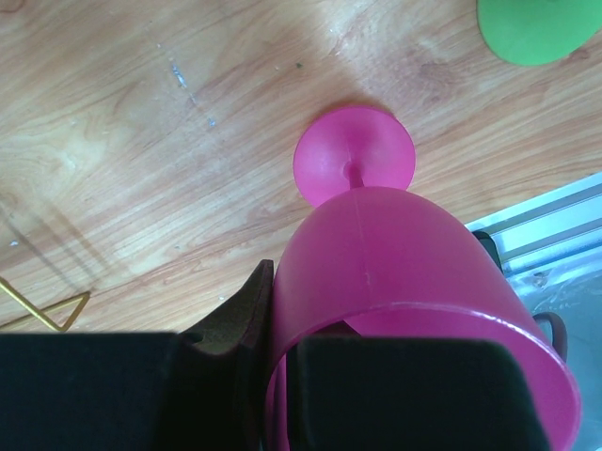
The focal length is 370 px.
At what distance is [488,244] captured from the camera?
271mm

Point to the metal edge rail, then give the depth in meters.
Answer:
[546, 216], 0.267 meters

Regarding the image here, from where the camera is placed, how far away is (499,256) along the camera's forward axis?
11.25 inches

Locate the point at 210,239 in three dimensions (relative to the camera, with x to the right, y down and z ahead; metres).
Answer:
(-0.066, 0.012, 0.277)

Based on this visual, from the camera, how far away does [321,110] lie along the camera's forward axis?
0.227m

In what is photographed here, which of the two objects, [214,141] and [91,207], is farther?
[91,207]

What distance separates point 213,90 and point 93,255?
0.539 feet

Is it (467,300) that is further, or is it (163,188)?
(163,188)

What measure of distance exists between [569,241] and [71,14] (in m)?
0.365

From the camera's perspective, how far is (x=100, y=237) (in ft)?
0.907

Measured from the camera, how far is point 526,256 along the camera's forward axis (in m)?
0.284

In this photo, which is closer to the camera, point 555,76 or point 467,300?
point 467,300

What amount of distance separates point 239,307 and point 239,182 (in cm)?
16.8

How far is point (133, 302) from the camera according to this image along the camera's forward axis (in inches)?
12.19

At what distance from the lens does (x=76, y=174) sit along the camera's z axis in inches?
9.84

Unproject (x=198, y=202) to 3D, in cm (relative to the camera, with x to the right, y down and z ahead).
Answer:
(-7.1, -1.5, 26.1)

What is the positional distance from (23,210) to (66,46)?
127 millimetres

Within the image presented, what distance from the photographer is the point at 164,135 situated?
0.774 ft
